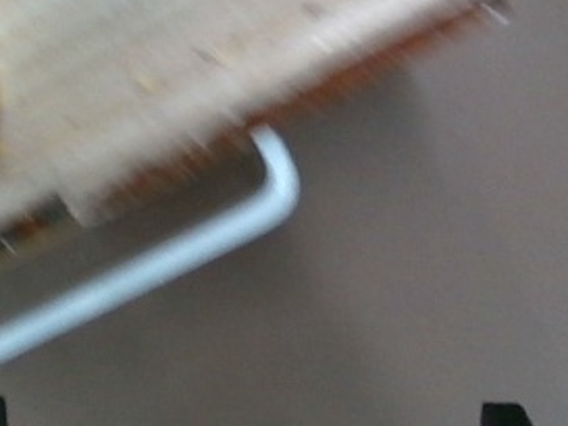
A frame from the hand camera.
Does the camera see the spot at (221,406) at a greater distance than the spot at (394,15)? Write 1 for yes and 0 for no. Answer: 1
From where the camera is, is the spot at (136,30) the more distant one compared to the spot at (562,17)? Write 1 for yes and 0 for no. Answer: 0
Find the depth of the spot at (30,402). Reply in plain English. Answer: I'd estimate 45.5cm.
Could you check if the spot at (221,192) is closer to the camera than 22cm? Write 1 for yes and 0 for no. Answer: 0
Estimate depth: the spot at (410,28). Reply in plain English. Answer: It's roughly 22.6cm from the lens.
